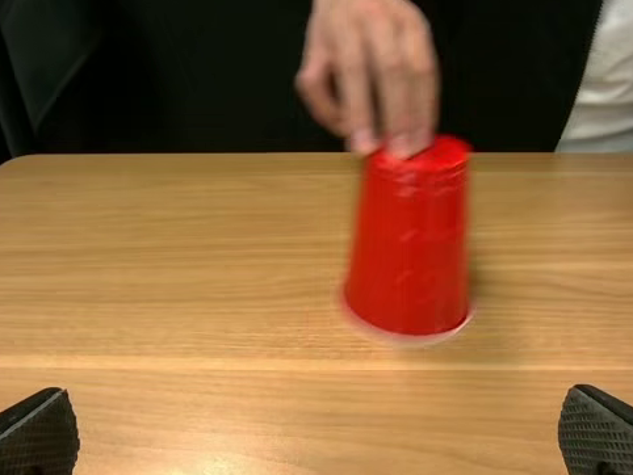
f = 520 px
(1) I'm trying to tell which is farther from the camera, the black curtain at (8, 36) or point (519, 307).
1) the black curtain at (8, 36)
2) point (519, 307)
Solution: 1) the black curtain at (8, 36)
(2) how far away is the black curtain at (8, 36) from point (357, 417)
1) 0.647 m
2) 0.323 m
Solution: 1) 0.647 m
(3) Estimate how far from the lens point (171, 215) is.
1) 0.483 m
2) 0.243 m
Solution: 1) 0.483 m
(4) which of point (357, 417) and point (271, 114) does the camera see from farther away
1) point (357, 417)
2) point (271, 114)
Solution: 2) point (271, 114)
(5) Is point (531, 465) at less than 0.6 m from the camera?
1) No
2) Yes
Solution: 2) Yes
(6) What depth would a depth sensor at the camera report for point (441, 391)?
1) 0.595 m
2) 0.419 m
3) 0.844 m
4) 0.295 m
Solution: 4) 0.295 m
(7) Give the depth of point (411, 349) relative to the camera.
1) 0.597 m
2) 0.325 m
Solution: 2) 0.325 m
